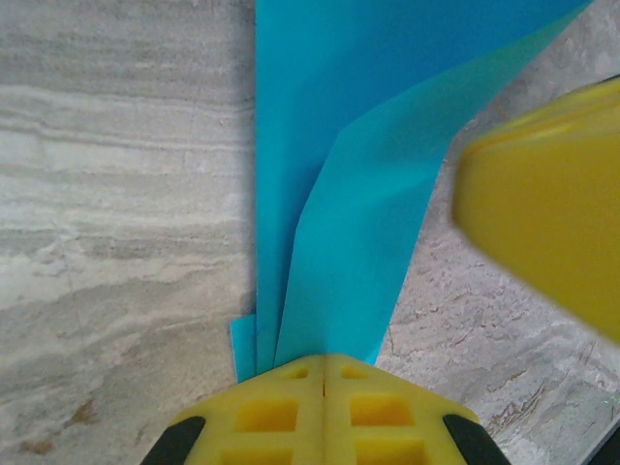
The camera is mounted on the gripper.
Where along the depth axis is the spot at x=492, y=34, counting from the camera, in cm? 10.6 centimeters
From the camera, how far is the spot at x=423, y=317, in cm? 11.4 centimeters
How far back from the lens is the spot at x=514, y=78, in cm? 11.6 centimeters
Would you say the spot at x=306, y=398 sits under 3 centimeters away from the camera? no
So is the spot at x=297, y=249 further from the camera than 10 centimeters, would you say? no
